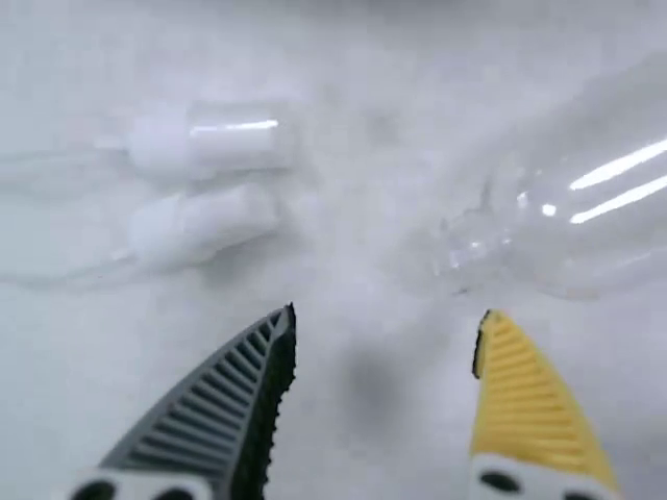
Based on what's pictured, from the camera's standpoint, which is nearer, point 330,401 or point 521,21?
point 521,21

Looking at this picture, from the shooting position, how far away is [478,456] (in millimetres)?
80

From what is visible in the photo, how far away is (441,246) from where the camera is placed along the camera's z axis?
5.61 inches

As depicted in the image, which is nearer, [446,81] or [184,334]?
[446,81]

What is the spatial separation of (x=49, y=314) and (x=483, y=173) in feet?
0.589

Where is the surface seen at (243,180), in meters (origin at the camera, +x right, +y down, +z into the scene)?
(-0.029, -0.022, 0.148)

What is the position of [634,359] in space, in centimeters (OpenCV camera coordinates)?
(9.0, 3.3, 14.2)

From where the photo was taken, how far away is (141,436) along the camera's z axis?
0.085 metres

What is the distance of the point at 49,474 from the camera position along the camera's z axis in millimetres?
244

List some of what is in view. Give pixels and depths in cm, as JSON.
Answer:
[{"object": "lone bottle", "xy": [563, 218], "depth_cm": 13.1}]

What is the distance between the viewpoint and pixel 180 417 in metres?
0.089

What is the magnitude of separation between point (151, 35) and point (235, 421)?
11.4 centimetres

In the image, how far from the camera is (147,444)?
0.274ft

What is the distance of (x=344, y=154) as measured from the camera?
13.9 cm

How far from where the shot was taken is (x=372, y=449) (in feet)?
0.595

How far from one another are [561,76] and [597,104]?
0.012 meters

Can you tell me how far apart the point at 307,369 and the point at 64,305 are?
0.104 m
